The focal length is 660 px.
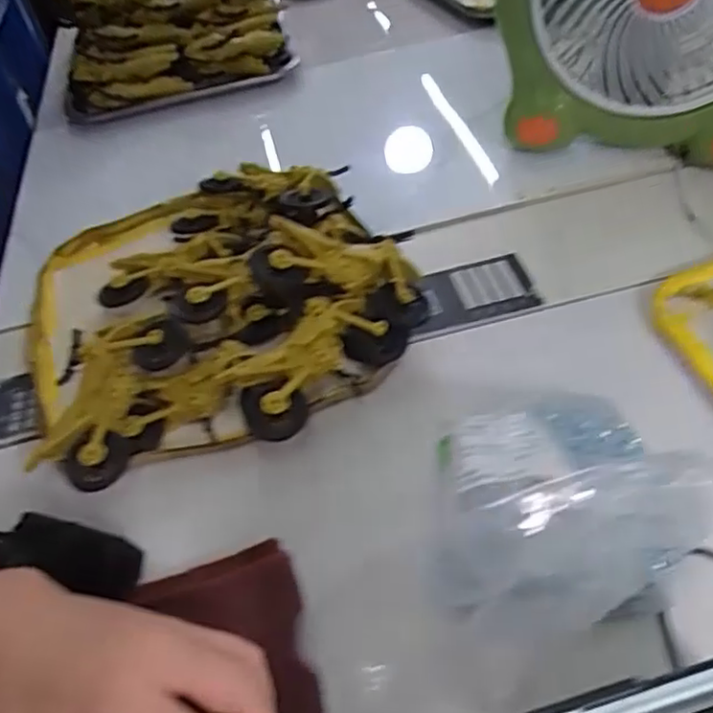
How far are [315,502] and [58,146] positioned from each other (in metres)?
0.53

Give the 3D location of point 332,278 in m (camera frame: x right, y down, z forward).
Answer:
(-0.016, -0.050, 0.422)

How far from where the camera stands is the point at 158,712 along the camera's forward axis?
244 mm

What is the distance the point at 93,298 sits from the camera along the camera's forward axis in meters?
0.49

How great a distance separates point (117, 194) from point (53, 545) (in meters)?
0.46

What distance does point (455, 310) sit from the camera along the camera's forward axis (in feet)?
1.52

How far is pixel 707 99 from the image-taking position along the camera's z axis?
498 millimetres

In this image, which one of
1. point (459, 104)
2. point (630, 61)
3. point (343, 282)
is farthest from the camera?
point (459, 104)

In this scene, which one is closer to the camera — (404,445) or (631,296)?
(404,445)

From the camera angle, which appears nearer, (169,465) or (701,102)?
(169,465)

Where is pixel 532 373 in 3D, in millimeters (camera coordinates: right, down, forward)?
(111, 11, 416)

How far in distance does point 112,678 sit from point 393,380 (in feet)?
0.79

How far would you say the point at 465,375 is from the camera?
1.397ft

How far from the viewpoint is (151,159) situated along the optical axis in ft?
2.21

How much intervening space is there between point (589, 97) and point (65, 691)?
0.52 metres

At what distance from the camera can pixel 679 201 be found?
0.51m

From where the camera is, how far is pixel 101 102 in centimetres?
66.2

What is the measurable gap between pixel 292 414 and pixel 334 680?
0.15 meters

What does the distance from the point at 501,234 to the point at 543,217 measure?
35mm

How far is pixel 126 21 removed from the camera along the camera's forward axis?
680 mm

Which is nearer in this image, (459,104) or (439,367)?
(439,367)

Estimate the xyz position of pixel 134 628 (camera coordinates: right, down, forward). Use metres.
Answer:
(-0.092, 0.113, 0.274)

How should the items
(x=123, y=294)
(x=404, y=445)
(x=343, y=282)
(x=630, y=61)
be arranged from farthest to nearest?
(x=630, y=61) > (x=123, y=294) > (x=343, y=282) > (x=404, y=445)
